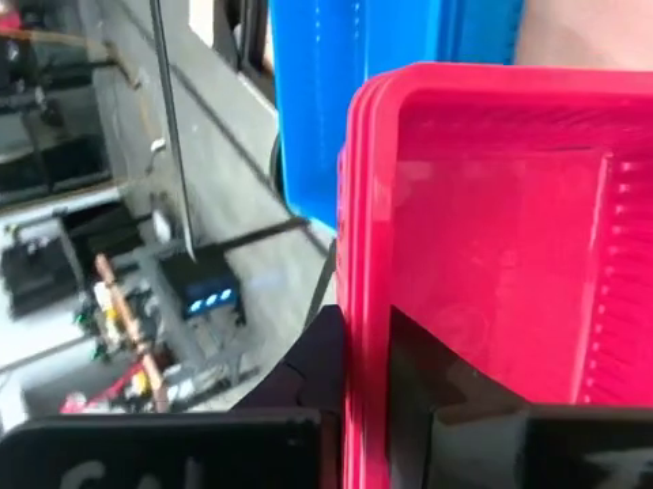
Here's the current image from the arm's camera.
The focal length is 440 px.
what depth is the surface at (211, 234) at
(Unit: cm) 349.1 cm from the camera.
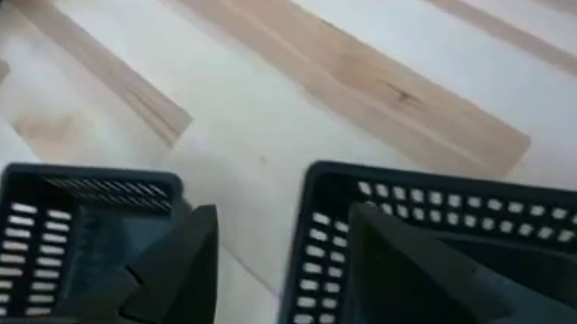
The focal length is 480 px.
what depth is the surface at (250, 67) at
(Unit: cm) 28.2 cm from the camera.
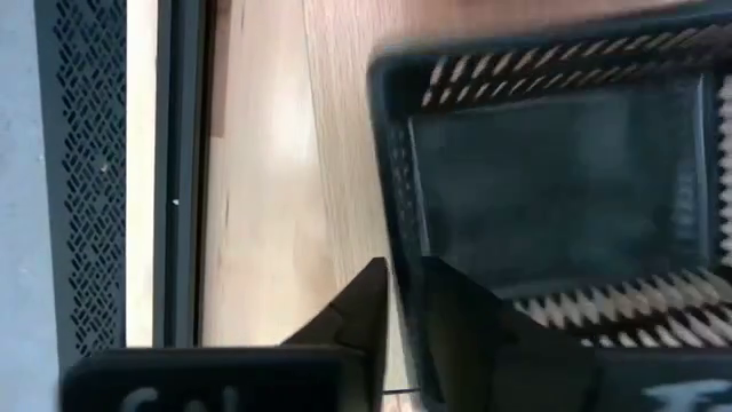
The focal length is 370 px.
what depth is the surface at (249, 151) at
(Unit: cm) 19.7 cm from the camera.
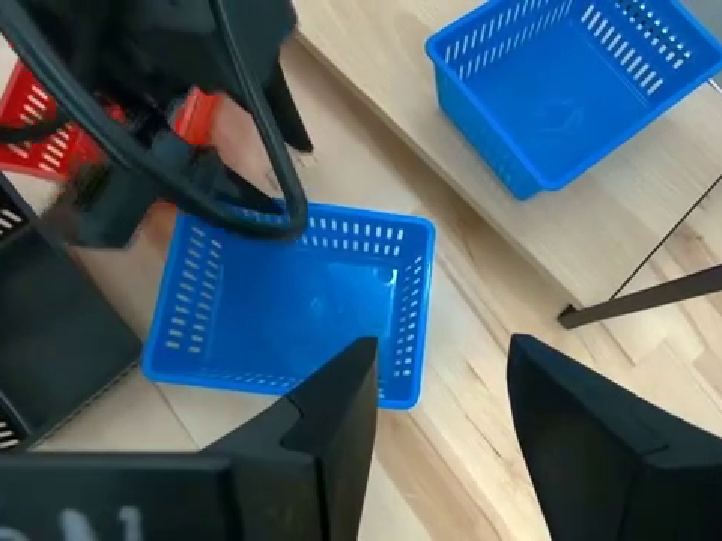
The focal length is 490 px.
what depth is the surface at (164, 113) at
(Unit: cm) 23.4 cm from the camera.
